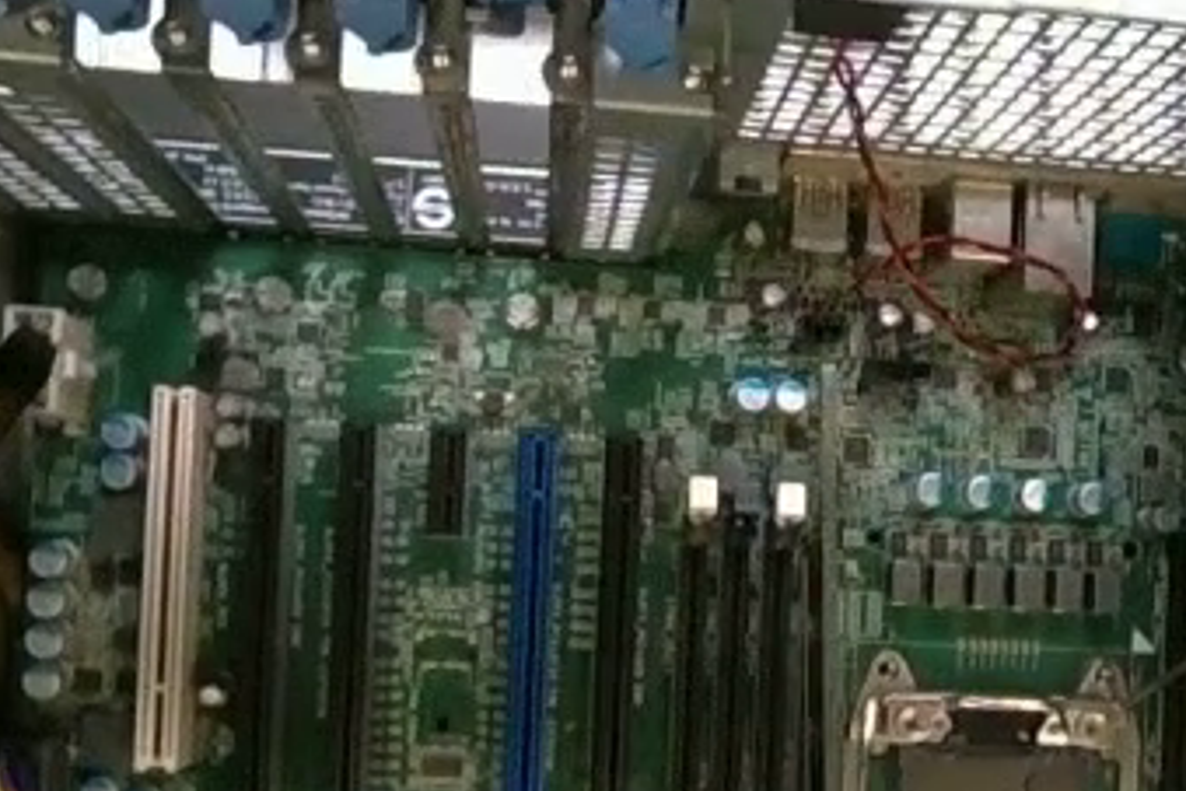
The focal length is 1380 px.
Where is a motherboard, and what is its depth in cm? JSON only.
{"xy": [502, 617], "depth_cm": 33.3}
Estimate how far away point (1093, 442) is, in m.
0.353
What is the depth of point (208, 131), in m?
0.252
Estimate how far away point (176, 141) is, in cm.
25.7
